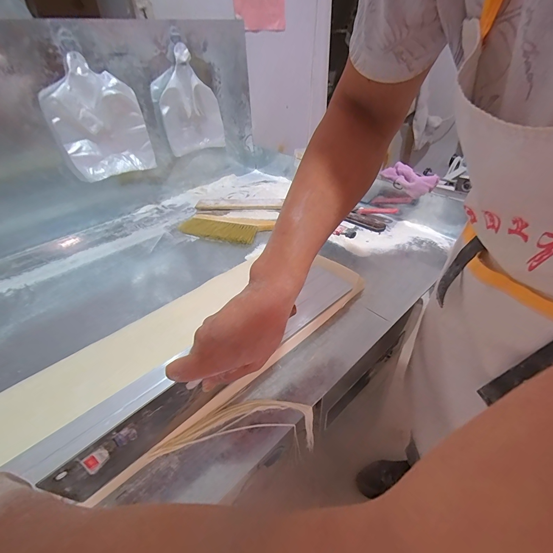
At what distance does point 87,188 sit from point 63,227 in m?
0.165

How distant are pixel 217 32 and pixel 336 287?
0.905 meters

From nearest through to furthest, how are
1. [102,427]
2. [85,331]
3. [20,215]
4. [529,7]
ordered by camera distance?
[529,7] < [102,427] < [85,331] < [20,215]

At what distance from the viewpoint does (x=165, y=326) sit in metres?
0.490

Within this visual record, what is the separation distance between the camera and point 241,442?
0.358 meters

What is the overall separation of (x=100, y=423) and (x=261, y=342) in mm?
234

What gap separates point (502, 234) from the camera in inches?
11.95

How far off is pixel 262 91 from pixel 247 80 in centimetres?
8.8

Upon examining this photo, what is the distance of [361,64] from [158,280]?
1.778 feet

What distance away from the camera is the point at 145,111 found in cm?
81.2

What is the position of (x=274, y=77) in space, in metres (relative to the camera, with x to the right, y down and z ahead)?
(-0.009, -0.767, 1.109)

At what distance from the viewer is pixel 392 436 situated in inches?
45.37

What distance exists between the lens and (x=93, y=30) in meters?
0.676

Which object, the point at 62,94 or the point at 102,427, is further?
the point at 62,94

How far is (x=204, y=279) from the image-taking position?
25.45 inches

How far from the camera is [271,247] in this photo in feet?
1.060

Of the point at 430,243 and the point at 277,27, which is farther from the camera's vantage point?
the point at 277,27

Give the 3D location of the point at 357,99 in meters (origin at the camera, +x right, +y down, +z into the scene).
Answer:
(0.092, -0.202, 0.329)

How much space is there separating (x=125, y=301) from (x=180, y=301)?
13.2cm

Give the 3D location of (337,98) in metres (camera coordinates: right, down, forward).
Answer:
(0.071, -0.209, 0.337)

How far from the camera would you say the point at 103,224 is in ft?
2.859

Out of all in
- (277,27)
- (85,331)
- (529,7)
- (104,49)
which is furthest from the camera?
(277,27)
